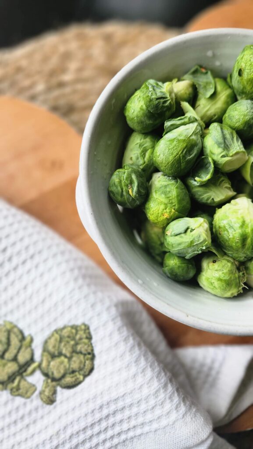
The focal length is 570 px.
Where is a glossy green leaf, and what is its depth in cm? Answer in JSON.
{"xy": [201, 80], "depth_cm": 43.8}
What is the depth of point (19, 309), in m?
0.552
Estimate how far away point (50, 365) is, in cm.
53.3
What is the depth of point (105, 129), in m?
0.429
